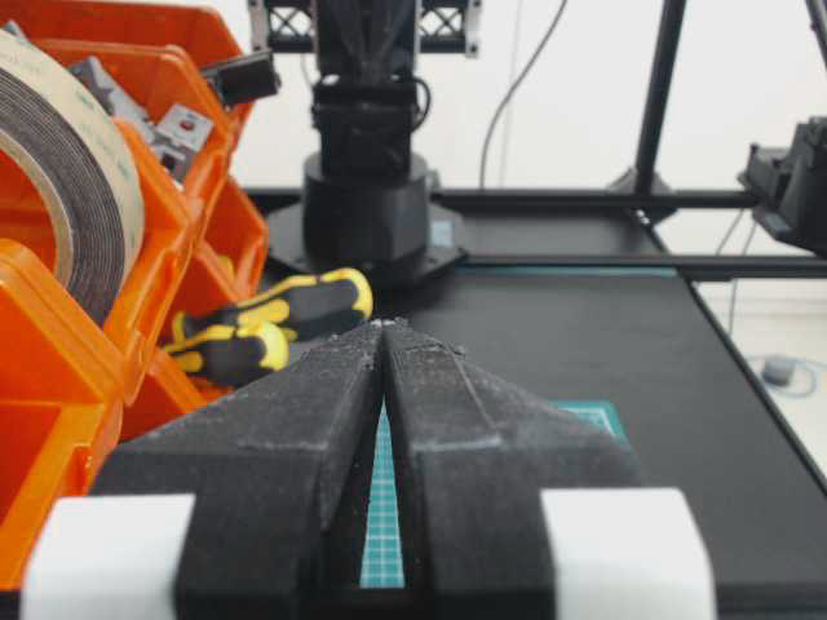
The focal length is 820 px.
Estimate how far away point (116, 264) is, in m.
0.258
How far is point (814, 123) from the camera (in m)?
0.836
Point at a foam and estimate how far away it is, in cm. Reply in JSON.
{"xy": [65, 168], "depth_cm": 24.1}
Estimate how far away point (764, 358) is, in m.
2.158
